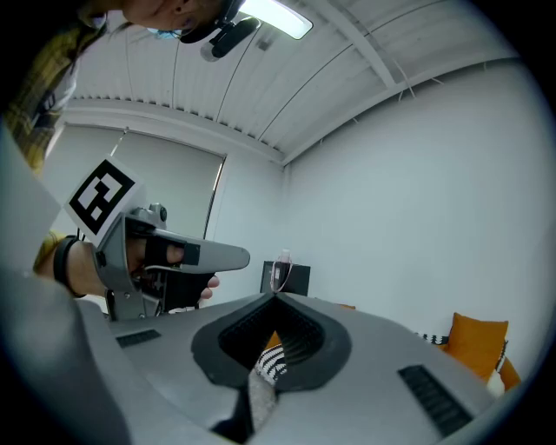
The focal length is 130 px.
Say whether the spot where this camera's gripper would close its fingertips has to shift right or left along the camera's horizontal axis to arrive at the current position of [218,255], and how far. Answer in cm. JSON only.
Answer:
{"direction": "left", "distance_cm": 5.7}

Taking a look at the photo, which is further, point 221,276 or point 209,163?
point 209,163

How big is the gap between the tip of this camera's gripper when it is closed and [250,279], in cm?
163.7

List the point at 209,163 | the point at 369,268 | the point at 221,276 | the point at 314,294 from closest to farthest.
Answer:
the point at 369,268 < the point at 314,294 < the point at 221,276 < the point at 209,163

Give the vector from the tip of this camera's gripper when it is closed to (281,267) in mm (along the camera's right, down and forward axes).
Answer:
(37, 332, 1045)

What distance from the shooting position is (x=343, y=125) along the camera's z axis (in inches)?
52.06

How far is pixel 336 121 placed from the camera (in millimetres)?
1218

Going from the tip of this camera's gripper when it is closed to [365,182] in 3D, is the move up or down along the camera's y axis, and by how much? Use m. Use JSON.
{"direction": "up", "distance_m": 0.437}

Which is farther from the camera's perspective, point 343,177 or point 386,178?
point 343,177

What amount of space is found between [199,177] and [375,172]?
198.5 centimetres

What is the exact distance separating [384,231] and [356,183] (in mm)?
518

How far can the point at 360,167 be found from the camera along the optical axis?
3.571 ft

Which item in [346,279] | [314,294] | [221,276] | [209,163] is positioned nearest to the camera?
[346,279]

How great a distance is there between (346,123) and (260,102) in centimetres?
108.3

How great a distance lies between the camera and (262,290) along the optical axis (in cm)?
132.2

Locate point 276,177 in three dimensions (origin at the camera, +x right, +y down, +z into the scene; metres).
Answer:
(-0.030, -0.745, 2.011)

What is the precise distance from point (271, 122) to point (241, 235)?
1.554m

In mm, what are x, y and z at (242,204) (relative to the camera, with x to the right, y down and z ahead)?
(-468, -262, 1671)

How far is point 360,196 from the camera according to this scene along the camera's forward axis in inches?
41.17

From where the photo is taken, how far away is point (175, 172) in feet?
4.503

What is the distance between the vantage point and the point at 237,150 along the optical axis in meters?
1.730

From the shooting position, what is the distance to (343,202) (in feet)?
3.899

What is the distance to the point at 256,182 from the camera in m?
1.818

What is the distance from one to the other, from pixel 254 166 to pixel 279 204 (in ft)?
2.239

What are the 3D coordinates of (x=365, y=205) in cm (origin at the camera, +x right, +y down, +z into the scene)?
(74.1, -16.4, 99.8)

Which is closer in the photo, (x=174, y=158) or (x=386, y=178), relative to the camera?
(x=386, y=178)

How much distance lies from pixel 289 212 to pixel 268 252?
0.629 metres
